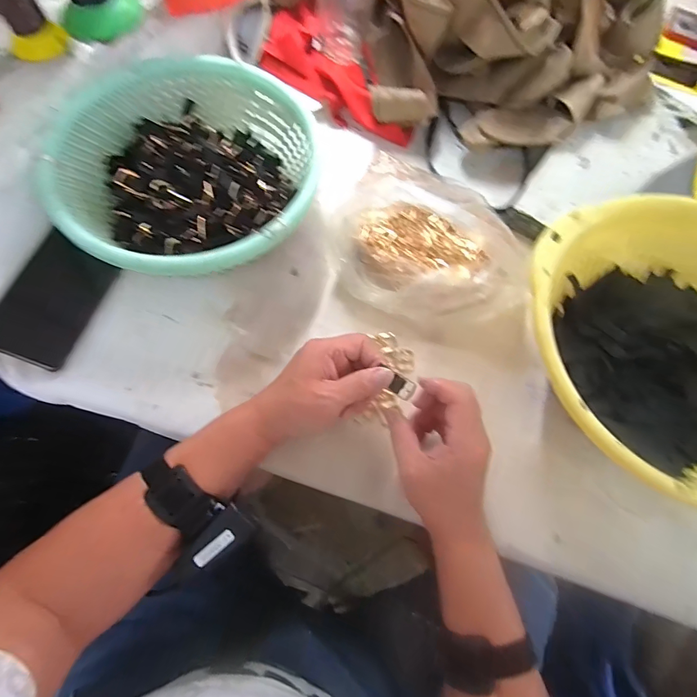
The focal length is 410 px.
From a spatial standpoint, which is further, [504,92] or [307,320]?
[504,92]

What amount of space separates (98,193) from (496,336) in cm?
46.0

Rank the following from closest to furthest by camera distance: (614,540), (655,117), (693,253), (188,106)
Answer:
(614,540)
(693,253)
(188,106)
(655,117)

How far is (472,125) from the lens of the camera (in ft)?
1.725

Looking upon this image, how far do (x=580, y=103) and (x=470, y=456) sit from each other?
0.470 meters

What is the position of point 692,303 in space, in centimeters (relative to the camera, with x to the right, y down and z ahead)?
(36.1, -4.8, 43.3)

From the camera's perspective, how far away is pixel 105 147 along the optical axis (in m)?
0.458

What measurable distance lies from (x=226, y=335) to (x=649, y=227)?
0.448 meters

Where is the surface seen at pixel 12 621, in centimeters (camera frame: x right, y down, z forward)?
(-22.5, 18.3, 27.6)

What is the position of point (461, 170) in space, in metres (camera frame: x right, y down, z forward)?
(0.149, -0.236, 0.546)

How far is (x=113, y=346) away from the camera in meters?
0.427

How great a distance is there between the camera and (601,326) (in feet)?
1.384

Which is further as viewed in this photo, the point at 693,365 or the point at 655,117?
the point at 655,117

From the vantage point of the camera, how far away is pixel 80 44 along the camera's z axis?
455 millimetres

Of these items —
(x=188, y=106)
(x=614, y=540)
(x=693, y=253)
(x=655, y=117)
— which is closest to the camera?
(x=614, y=540)

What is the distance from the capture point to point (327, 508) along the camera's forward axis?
39.99 inches

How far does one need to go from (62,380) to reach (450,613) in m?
0.418

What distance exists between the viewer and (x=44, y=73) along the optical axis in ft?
1.466

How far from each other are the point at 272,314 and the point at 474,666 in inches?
14.19

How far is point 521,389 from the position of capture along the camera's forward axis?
1.408ft

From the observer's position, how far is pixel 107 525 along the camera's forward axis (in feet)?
1.017

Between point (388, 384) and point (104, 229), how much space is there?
0.353 m
